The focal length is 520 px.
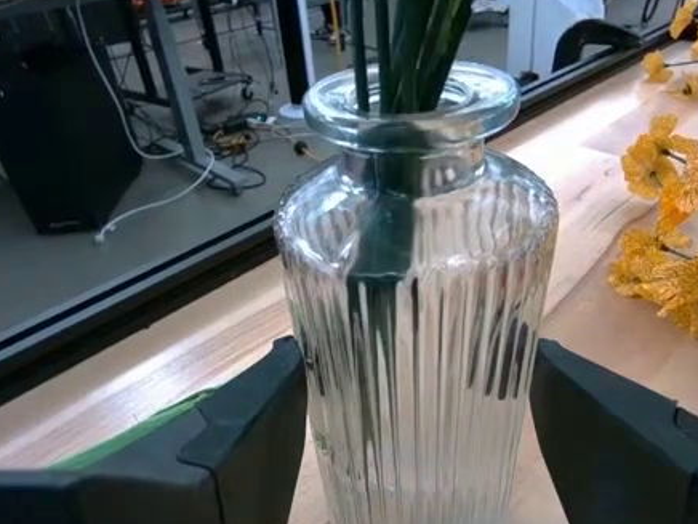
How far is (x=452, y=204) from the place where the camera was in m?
0.080

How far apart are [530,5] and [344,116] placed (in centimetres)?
330.6

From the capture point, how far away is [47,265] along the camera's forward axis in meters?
1.886

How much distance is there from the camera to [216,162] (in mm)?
2378

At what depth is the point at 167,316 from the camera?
252mm

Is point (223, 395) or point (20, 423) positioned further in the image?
point (20, 423)

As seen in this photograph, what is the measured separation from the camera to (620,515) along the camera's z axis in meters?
0.071

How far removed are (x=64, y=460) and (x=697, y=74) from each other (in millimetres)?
518

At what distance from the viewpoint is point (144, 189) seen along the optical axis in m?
2.314

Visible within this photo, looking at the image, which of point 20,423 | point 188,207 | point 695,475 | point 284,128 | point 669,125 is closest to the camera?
point 695,475

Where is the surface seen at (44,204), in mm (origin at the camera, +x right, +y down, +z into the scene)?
(-1162, -219, 2026)

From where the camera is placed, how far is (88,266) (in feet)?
6.075

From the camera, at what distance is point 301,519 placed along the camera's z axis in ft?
0.533

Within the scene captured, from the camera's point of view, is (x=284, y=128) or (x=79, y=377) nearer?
(x=79, y=377)

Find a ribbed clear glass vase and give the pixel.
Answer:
(417, 268)

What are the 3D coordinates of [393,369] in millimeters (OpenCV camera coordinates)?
(7, 18, 86)

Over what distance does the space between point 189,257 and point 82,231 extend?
203.5 centimetres

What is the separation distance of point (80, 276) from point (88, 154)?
0.524 m
